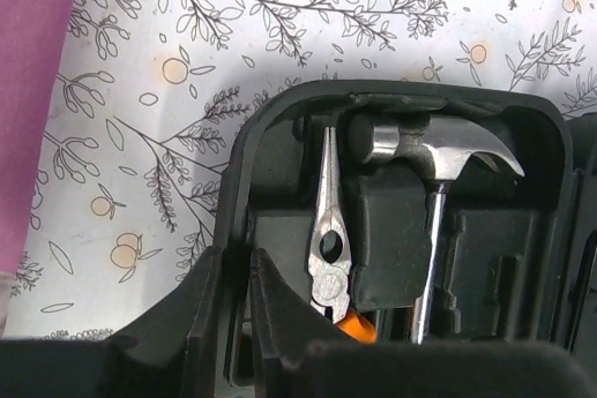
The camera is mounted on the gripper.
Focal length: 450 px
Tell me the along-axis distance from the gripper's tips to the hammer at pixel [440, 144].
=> 4.5 cm.
